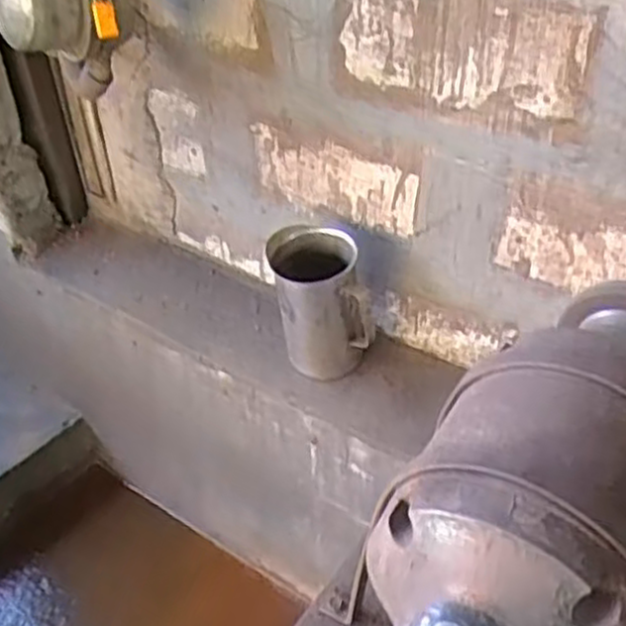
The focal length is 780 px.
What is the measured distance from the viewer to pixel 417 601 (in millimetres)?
405

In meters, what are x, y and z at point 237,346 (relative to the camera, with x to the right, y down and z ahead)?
(-0.127, 0.056, 1.311)

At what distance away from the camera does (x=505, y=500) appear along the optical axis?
39.2cm

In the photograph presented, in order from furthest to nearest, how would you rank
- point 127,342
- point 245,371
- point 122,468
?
point 122,468 > point 127,342 > point 245,371

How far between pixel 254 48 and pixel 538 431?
862mm

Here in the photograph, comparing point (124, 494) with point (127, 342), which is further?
point (124, 494)

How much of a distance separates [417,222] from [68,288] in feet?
2.412

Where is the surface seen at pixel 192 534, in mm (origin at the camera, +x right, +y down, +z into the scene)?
(-259, 477, 1691)

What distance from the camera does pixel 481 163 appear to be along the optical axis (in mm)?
996

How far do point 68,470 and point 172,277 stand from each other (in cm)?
58.4

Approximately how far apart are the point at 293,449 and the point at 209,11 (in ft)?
2.260

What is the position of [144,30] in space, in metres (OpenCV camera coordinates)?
(-0.274, -0.459, 1.258)

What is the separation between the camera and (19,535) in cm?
167.9

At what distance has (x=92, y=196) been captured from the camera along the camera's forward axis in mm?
1568

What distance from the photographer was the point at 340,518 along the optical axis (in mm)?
1268

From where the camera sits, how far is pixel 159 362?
139.7cm

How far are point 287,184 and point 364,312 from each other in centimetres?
26.6

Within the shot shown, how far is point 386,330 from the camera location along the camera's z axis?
127.0 centimetres

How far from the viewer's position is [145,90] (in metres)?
1.335

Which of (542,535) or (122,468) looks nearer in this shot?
(542,535)

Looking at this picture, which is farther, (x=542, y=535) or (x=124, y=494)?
(x=124, y=494)

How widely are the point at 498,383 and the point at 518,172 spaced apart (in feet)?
1.835

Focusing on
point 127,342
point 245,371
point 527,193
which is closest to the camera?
point 527,193
